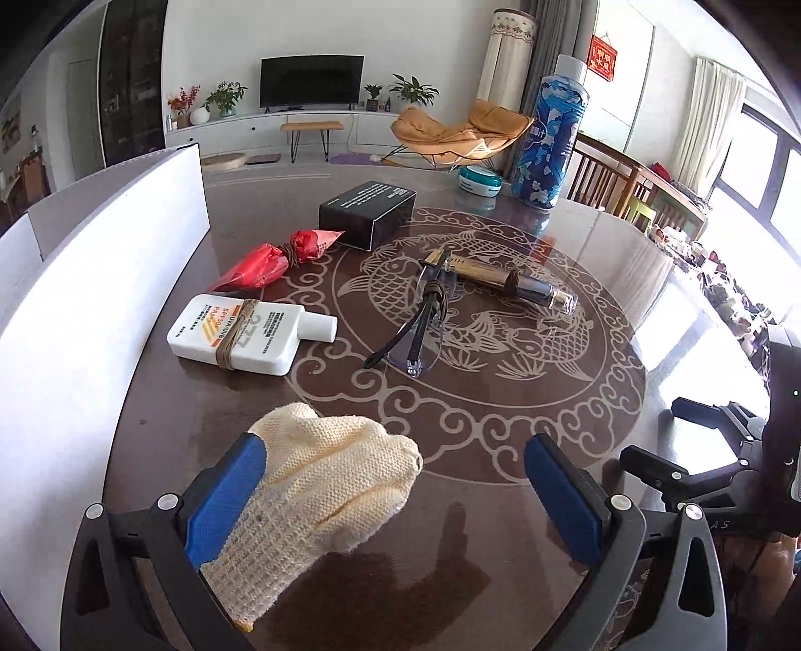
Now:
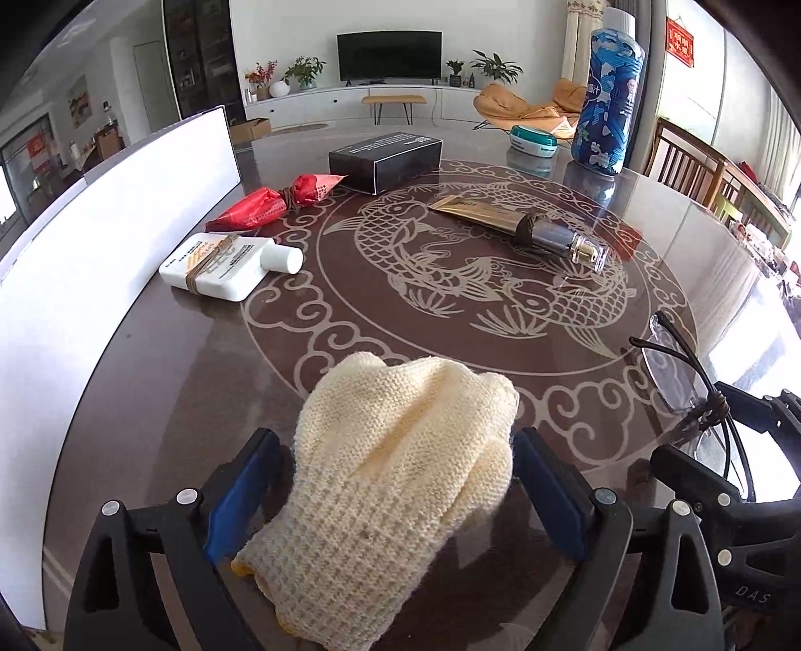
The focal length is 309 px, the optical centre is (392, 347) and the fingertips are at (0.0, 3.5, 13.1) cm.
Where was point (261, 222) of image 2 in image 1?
[267, 281]
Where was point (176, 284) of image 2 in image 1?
[197, 358]
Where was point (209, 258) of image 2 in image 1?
[235, 328]
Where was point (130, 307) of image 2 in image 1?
[130, 384]
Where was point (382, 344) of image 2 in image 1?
[441, 403]
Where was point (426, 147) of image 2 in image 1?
[406, 201]
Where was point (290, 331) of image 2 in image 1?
[355, 401]
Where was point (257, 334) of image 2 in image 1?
[321, 408]
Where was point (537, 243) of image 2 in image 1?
[519, 294]
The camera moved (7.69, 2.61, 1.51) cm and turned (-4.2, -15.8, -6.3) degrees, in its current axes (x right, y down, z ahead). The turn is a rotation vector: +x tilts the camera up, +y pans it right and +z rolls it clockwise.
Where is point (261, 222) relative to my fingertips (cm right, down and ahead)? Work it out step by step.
In image 1: (267, 281)
Lens distortion: too large to triangulate
Estimated depth ≈ 21.3 cm
Right of the camera ≈ -10.3 cm
Down from the camera ≈ -9.9 cm
From the fingertips = (right, down, depth) − fingertips = (-10.3, -9.9, 21.3) − (0.0, 3.5, 13.1) = (-10.3, -13.4, 8.2) cm
If I closed now, would that point be between the fingertips? no
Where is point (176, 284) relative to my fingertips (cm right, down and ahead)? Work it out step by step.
In image 1: (197, 358)
Lens distortion: too large to triangulate
Estimated depth ≈ 17.1 cm
Right of the camera ≈ -14.8 cm
Down from the camera ≈ -4.3 cm
From the fingertips = (right, down, depth) − fingertips = (-14.8, -4.3, 17.1) − (0.0, 3.5, 13.1) = (-14.8, -7.8, 4.0) cm
If I closed now, would that point be between the fingertips? no
